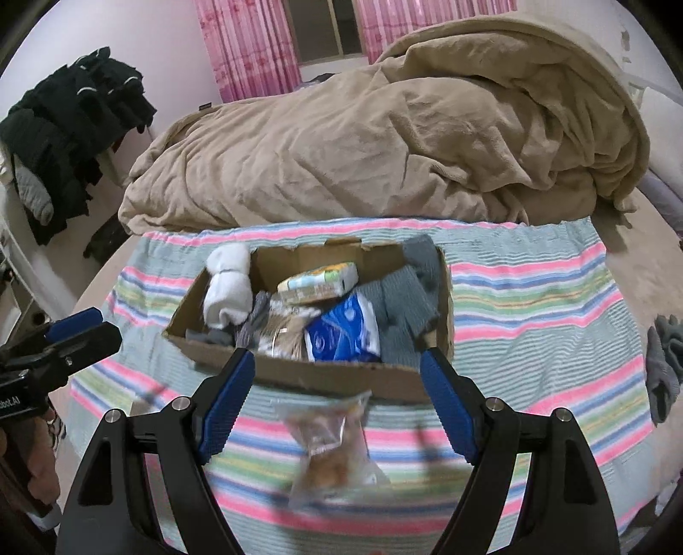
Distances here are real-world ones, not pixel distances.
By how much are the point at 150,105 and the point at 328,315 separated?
1.870 meters

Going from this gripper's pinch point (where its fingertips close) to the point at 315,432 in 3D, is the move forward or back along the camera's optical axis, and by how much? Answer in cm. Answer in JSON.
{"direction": "forward", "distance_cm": 2.8}

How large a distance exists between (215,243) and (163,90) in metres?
2.312

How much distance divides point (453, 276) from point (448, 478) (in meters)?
0.207

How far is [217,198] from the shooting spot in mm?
435

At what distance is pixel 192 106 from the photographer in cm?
183.0

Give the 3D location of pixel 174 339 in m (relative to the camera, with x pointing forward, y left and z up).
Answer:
(0.205, 0.151, -0.055)

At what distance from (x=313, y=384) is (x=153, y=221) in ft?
2.099

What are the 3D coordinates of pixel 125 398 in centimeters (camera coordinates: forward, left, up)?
(24.1, 28.8, -16.0)

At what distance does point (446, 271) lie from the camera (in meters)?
0.197

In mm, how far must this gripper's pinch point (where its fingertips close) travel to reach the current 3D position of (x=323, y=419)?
68

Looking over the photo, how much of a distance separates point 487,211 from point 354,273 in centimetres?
24.9

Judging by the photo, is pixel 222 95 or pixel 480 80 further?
pixel 222 95

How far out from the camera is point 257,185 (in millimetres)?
403

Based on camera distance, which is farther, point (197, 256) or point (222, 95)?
point (222, 95)

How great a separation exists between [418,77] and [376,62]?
0.177m

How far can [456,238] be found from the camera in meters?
0.306

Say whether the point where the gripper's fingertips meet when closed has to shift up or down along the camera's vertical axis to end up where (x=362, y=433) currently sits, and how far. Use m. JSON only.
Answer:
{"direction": "down", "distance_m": 0.074}

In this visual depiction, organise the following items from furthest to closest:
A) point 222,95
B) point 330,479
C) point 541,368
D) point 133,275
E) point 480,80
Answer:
1. point 222,95
2. point 133,275
3. point 480,80
4. point 541,368
5. point 330,479

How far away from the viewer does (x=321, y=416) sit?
164 mm

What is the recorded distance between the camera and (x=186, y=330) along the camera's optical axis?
236 millimetres

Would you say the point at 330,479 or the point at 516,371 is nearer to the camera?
the point at 330,479

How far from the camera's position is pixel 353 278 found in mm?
237

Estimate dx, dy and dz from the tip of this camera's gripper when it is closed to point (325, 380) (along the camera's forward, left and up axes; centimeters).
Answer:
(5.4, 1.0, -3.7)

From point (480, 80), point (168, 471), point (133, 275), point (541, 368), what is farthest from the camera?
point (133, 275)

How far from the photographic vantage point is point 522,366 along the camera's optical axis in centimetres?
18.9

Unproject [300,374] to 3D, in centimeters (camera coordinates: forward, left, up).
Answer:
(18.3, 2.7, -6.9)
